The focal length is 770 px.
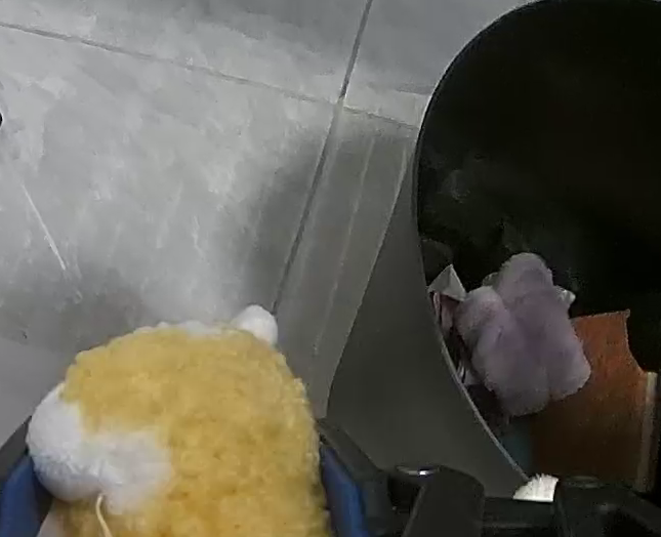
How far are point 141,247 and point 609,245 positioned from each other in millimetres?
300

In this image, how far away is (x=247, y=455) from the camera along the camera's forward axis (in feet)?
0.391

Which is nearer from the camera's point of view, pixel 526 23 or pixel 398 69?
pixel 526 23

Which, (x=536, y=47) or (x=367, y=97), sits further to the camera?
(x=367, y=97)

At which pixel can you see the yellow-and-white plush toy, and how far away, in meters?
(188, 476), 0.115 meters

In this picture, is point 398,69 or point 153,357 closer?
point 153,357

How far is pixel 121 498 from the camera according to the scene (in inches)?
4.44

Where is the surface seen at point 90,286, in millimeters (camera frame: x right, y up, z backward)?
(-158, -12, -488)

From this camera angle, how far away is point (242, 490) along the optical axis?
0.378 ft

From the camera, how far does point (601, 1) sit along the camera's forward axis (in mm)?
277

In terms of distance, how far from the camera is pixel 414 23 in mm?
613

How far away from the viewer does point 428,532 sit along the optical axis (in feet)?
0.286

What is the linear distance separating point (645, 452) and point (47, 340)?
0.368 m

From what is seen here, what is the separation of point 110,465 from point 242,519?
0.023 metres

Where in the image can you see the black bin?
[434,179]

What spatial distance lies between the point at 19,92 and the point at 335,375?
32.5cm

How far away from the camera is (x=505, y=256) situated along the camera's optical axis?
47.5 centimetres

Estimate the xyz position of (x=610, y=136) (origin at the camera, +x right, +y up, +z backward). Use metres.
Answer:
(0.137, 0.062, -0.350)

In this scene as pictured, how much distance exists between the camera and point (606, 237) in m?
0.421
